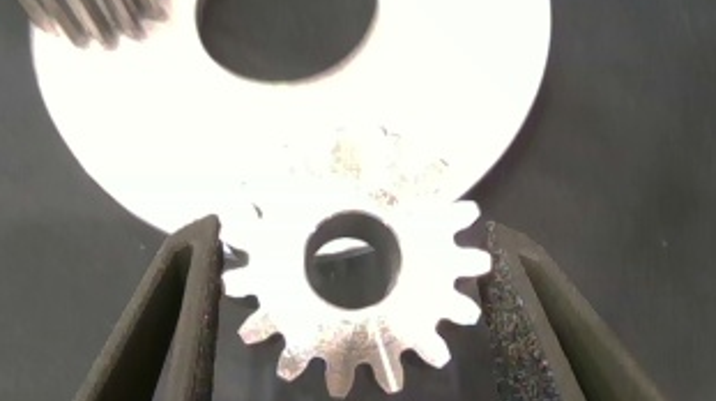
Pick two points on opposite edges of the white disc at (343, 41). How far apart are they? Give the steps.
Physical size ≈ 13.7 cm
Edges: (33, 41), (546, 41)
Apparent size = 546 - 33 = 513 px
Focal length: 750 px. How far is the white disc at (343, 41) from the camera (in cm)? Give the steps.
Distance from the camera = focal length * physical size / apparent size = 750 * 13.7 / 513 = 20.0 cm
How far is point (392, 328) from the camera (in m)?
0.109
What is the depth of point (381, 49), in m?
0.198
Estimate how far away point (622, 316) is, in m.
0.187
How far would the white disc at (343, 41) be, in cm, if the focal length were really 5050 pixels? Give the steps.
Distance from the camera = focal length * physical size / apparent size = 5050 * 13.7 / 513 = 134.9 cm
